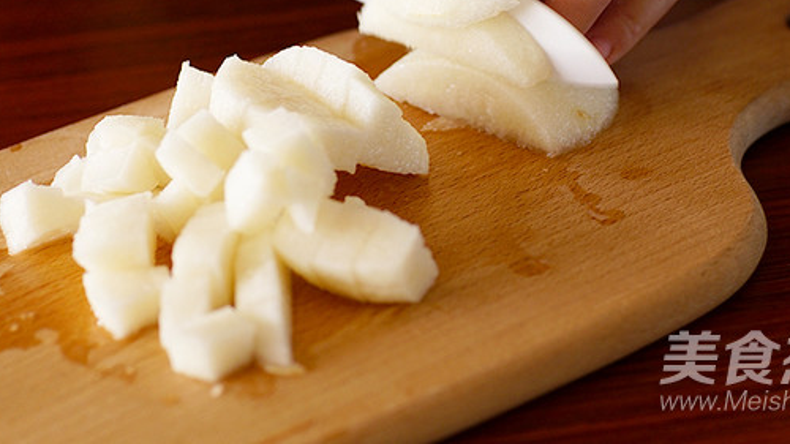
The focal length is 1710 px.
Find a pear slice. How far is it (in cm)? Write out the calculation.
Position in the image: (500, 101)
Edge pixels: (379, 76), (607, 124)
Apparent span = √((607 - 379)² + (124 - 76)²) = 233 px
True span ≈ 7.5 cm
Depth = focal length × true span / apparent span = 1710 × 7.5 / 233 = 55.0 cm
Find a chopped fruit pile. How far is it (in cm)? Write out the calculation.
Position in the image: (233, 207)
Edge pixels: (11, 252), (425, 157)
Apparent span = √((425 - 11)² + (252 - 157)²) = 425 px
True span ≈ 11.9 cm
Depth = focal length × true span / apparent span = 1710 × 11.9 / 425 = 47.9 cm
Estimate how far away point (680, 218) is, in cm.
50.5
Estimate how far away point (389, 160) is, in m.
0.520
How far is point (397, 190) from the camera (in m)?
0.525
